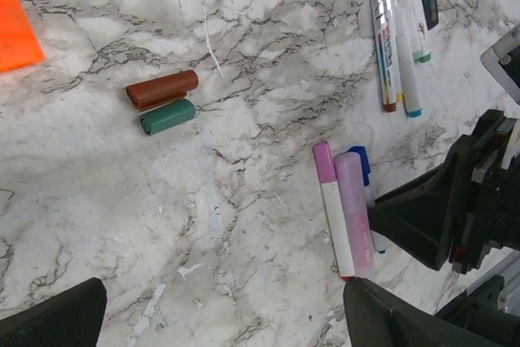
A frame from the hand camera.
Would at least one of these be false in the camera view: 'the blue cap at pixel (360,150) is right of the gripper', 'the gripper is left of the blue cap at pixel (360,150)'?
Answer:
no
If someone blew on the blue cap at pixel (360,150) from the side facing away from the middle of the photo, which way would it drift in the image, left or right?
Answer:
left
